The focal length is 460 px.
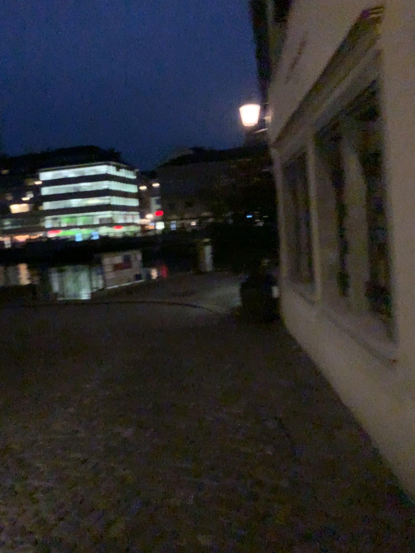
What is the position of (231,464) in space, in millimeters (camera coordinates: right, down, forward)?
(146, 1149, 2738)

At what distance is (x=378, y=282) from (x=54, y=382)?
10.5 ft

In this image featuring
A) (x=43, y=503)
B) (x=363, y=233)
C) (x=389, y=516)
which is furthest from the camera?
(x=363, y=233)

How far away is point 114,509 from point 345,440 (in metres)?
1.50

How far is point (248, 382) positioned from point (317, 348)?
3.09ft

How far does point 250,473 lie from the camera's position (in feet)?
8.61

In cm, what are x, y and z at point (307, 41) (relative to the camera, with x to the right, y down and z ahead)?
(89, -204, 411)

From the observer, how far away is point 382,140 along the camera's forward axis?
279cm

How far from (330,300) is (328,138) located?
154 cm

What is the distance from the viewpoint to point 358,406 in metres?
3.27

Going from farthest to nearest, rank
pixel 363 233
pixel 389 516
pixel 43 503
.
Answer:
pixel 363 233 → pixel 43 503 → pixel 389 516

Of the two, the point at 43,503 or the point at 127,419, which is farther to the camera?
the point at 127,419

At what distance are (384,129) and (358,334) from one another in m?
1.36

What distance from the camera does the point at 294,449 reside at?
289 centimetres

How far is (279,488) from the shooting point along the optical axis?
2453mm

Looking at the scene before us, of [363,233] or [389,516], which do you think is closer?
[389,516]

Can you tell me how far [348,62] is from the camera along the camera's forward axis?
113 inches

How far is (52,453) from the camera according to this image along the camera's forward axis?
3.02 meters

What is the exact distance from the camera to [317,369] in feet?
14.9

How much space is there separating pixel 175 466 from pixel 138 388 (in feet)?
5.10

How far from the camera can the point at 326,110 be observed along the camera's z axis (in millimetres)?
3527

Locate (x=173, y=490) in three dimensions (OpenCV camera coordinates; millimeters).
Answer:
(-181, 1184, 2488)
